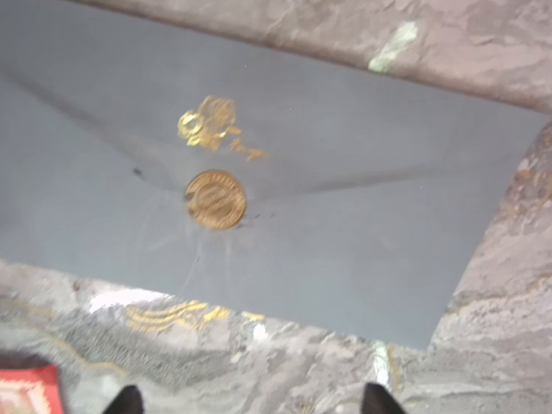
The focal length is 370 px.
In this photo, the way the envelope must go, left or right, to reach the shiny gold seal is right.
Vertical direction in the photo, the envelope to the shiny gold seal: down.
